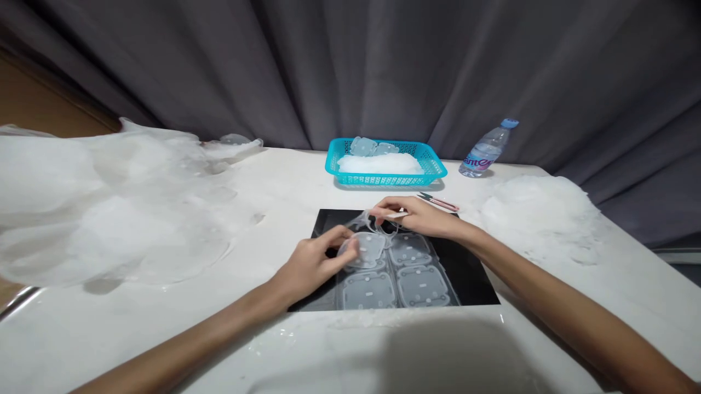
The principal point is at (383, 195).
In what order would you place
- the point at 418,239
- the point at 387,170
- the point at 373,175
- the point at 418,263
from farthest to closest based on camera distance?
the point at 387,170
the point at 373,175
the point at 418,239
the point at 418,263

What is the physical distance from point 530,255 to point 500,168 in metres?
0.386

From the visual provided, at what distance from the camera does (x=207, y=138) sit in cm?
47.7

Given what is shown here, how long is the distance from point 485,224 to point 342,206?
0.996 ft

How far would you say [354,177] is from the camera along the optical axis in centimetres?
38.9

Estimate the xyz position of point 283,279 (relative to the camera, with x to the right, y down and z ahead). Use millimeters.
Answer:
(-119, 132, 208)

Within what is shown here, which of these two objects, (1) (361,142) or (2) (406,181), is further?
(1) (361,142)

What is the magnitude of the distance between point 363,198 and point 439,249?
0.209 meters

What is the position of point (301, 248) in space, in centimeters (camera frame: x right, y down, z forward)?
(-10.2, 8.6, 21.8)

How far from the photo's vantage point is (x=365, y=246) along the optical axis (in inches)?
10.81

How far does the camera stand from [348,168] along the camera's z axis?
45.4 centimetres

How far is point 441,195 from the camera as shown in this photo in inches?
17.25

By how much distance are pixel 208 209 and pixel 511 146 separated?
0.775 m

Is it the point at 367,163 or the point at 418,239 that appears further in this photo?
the point at 367,163

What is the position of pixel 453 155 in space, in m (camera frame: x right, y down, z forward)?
(0.225, -0.172, 0.563)

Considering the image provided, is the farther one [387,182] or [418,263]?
[387,182]

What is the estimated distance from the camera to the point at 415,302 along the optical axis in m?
0.246

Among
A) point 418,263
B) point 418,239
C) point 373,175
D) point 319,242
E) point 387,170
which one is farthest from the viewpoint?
point 387,170

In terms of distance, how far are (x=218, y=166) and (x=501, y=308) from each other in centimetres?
63.5

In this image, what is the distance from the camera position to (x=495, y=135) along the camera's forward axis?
42.3 centimetres

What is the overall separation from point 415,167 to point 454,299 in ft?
1.216

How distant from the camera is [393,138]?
0.492 metres

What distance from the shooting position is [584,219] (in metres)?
0.329
